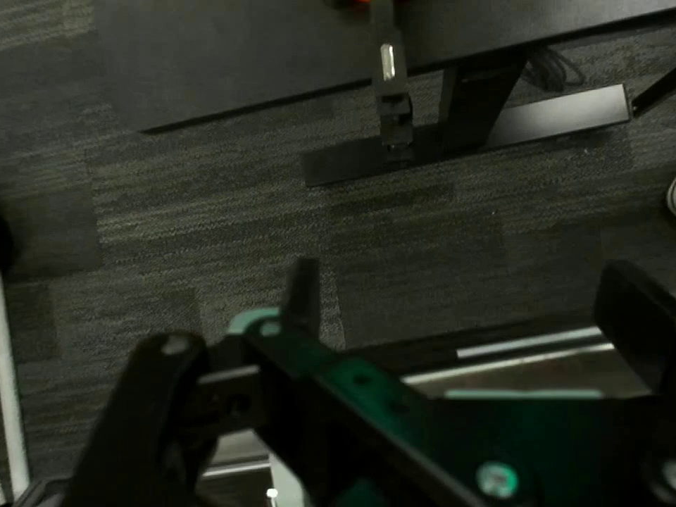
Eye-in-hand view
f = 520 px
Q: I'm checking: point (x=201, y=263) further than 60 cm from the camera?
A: yes
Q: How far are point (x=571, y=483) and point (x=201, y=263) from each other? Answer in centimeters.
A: 109.5 cm
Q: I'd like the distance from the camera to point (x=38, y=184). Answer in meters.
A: 1.203 m
